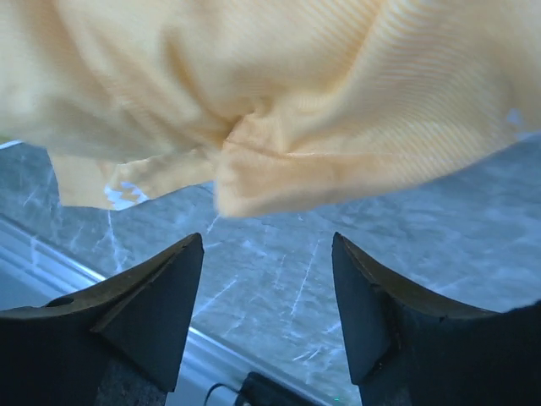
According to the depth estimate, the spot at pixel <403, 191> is twenty-two centimetres from the camera.
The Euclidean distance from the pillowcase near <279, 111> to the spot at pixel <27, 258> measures forty-three centimetres.
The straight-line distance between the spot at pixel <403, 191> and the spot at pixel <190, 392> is thirty-seven centimetres.
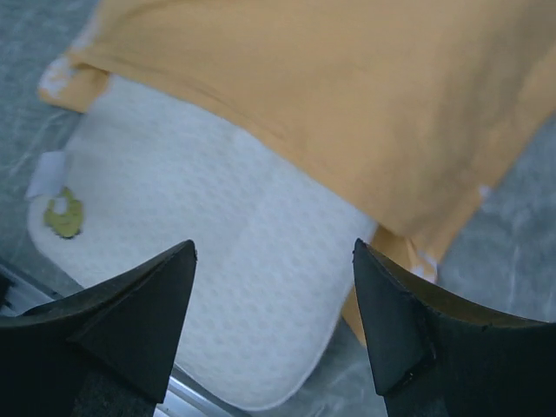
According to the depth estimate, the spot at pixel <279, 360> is thirty centimetres from the camera.
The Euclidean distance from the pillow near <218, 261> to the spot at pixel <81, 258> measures fifteen centimetres.
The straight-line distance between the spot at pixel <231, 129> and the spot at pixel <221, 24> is ten centimetres.
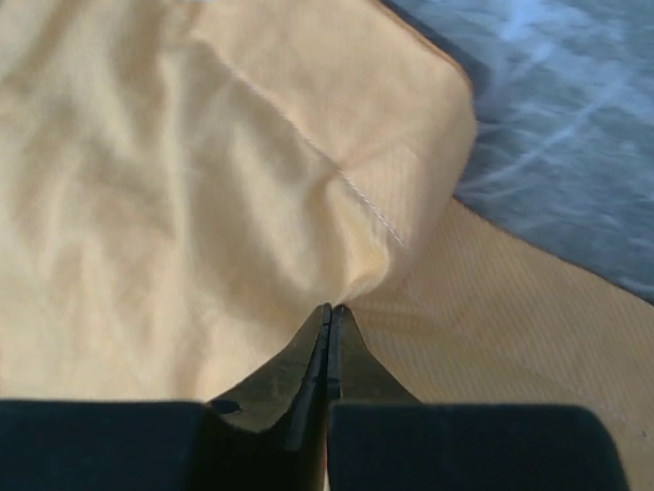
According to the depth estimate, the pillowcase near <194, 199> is nineteen centimetres from the camera.
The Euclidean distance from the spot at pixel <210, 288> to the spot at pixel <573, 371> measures thirteen centimetres.
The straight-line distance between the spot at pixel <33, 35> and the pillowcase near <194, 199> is eleven centimetres.
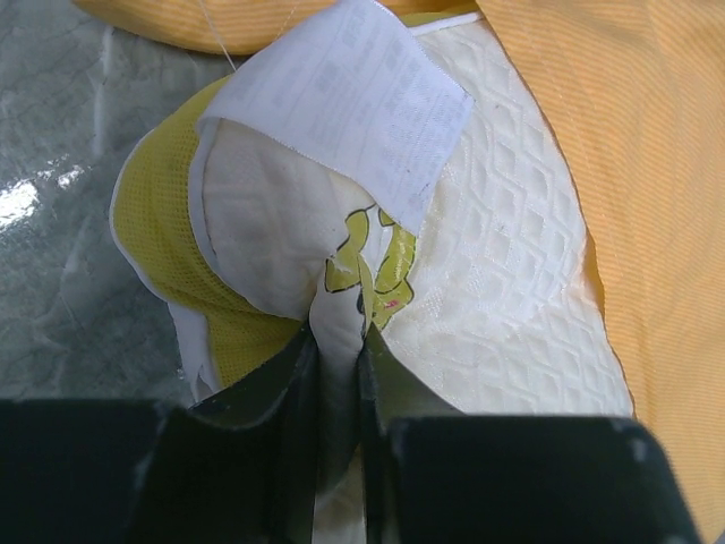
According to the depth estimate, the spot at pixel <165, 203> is twelve centimetres from the camera.
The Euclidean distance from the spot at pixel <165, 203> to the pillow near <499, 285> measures fourteen centimetres.
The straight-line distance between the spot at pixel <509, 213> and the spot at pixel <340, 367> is twelve centimetres.
